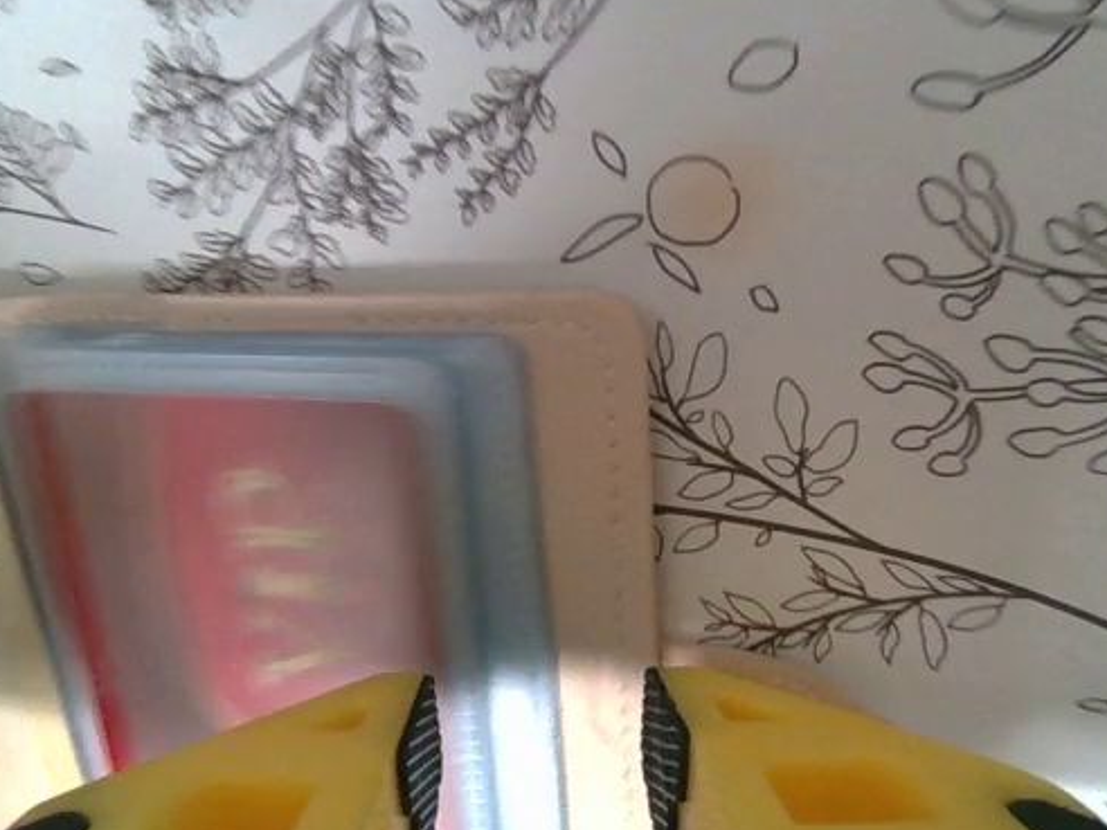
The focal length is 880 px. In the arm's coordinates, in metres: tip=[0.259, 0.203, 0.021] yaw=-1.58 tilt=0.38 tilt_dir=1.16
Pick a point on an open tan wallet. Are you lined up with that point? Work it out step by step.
Open tan wallet: pixel (597, 489)
Spot straight below the gripper: (568, 660)
Offset right in the picture ≈ 0.003 m
Offset up in the picture ≈ 0.021 m
Picture right, in the arm's axes = (cos(yaw), sin(yaw)) = (cos(-1.58), sin(-1.58)) = (-0.009, -1.000)
Picture up, in the arm's axes = (-sin(yaw), cos(yaw)) = (1.000, -0.009)
Move = offset right * picture right + offset up * picture up = 0.003 * (-0.009, -1.000) + 0.021 * (1.000, -0.009) = (0.021, -0.003) m
New position = tip + move = (0.259, 0.203) + (0.021, -0.003) = (0.280, 0.200) m
Length of the move = sqrt(0.021^2 + (-0.003)^2) = 0.021 m
Lined up (within 0.02 m)? 0.021 >= 0.02, so no
